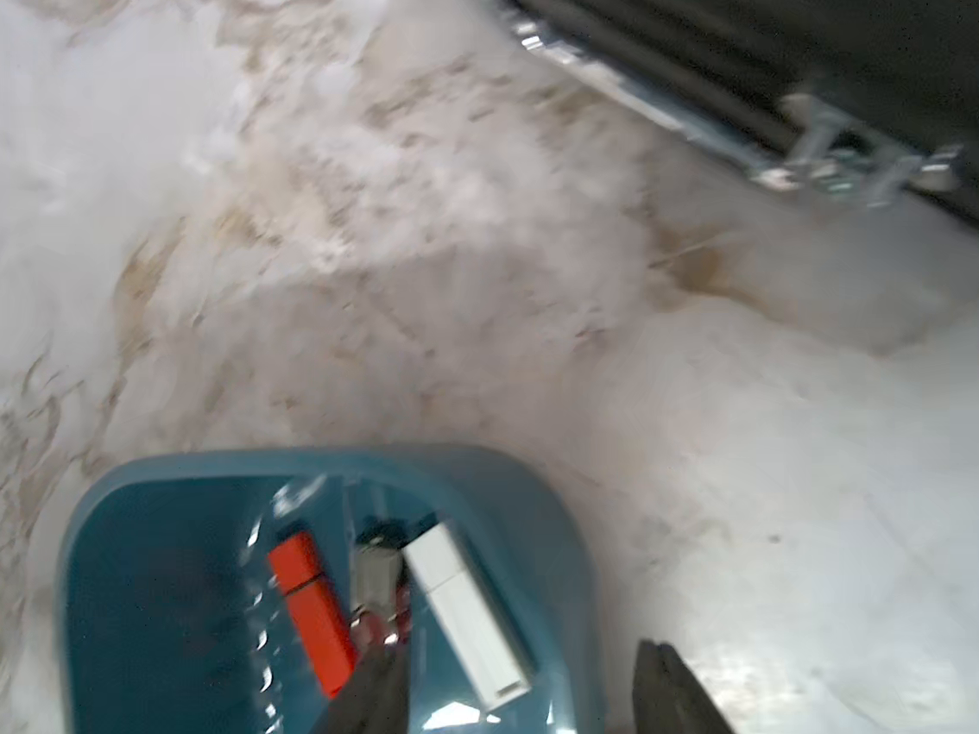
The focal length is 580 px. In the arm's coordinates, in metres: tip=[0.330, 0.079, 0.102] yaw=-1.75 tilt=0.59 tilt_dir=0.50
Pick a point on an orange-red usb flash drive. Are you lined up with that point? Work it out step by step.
Orange-red usb flash drive: at (313, 608)
Spot straight below the gripper: (639, 521)
Error right in the image: about -0.116 m
Error up in the image: about -0.040 m
Image right, in the arm's axes = (cos(yaw), sin(yaw)) = (cos(-1.75), sin(-1.75)) = (-0.178, -0.984)
Image up, in the arm's axes = (-sin(yaw), cos(yaw)) = (0.984, -0.178)
Move = error right * image right + error up * image up = -0.116 * (-0.178, -0.984) + (-0.040) * (0.984, -0.178) = (-0.019, 0.121) m
Goal = tip + move = (0.330, 0.079) + (-0.019, 0.121) = (0.311, 0.200) m
Distance to move = sqrt((-0.019)^2 + 0.121^2) = 0.122 m
Lined up (within 0.02 m)? 0.122 >= 0.02, so no
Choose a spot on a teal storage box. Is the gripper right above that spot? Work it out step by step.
Teal storage box: at (192, 694)
Spot straight below the gripper: (639, 521)
Error right in the image: about -0.152 m
Error up in the image: about -0.067 m
Image right, in the arm's axes = (cos(yaw), sin(yaw)) = (cos(-1.75), sin(-1.75)) = (-0.178, -0.984)
Image up, in the arm's axes = (-sin(yaw), cos(yaw)) = (0.984, -0.178)
Move = error right * image right + error up * image up = -0.152 * (-0.178, -0.984) + (-0.067) * (0.984, -0.178) = (-0.039, 0.161) m
Goal = tip + move = (0.330, 0.079) + (-0.039, 0.161) = (0.291, 0.240) m
Distance to move = sqrt((-0.039)^2 + 0.161^2) = 0.166 m
Lined up (within 0.02 m)? 0.166 >= 0.02, so no
